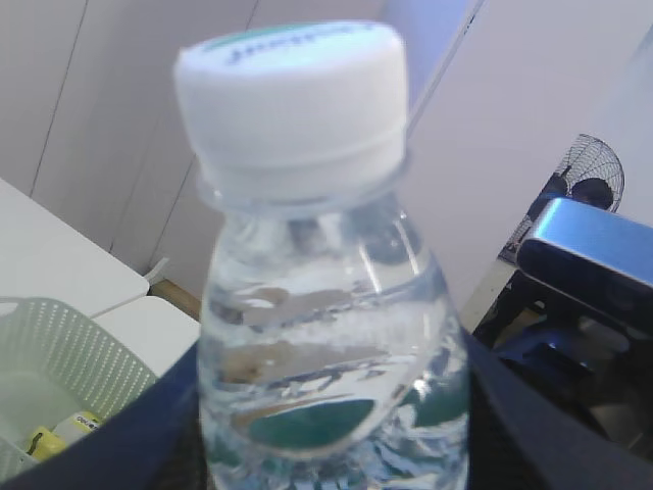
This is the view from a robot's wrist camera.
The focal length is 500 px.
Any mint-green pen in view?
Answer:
nope
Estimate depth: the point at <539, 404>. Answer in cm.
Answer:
8.4 cm
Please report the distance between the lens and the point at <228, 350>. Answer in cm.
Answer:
8.6 cm
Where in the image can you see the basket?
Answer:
<60, 347>
